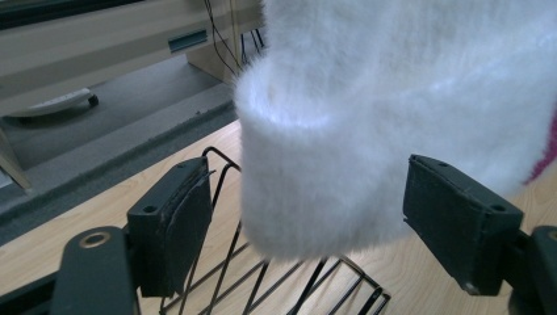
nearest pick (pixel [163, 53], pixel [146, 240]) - pixel [146, 240]
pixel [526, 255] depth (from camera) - 62 millimetres
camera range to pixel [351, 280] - 325 millimetres
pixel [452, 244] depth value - 79 millimetres
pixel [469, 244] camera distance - 72 millimetres
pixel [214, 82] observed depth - 1828 millimetres
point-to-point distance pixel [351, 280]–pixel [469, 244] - 281 millimetres
